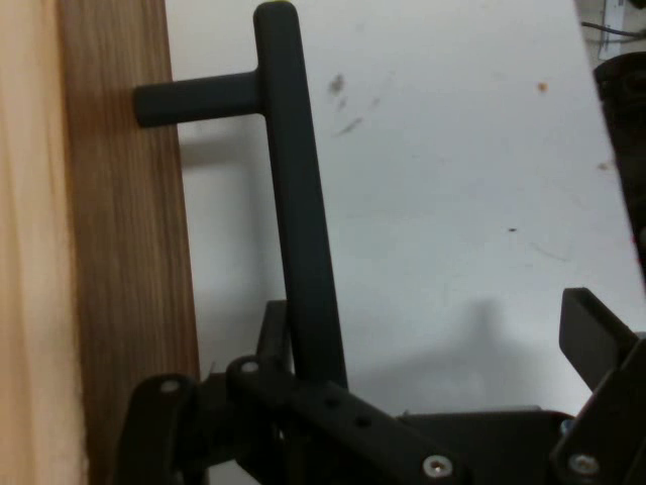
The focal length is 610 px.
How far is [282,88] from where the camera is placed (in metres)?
0.172

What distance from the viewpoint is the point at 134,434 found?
4.32 inches

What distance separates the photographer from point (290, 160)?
0.551 feet

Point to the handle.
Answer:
(298, 201)

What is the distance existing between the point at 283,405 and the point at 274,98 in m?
0.089

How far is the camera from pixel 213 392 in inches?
5.36

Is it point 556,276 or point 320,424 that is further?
point 556,276

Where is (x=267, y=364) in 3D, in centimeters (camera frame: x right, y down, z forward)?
(-1.2, 2.7, 13.5)

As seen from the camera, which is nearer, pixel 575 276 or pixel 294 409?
pixel 294 409

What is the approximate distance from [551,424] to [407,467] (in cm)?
3.4

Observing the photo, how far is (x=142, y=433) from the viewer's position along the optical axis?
110 mm

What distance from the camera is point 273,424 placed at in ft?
0.406

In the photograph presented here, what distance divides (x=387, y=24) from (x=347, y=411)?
172mm

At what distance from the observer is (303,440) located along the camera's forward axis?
0.114 m

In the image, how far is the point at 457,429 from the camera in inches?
4.48

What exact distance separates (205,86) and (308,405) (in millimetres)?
102

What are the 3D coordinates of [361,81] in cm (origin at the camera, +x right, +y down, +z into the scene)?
(1.5, -6.1, 23.4)
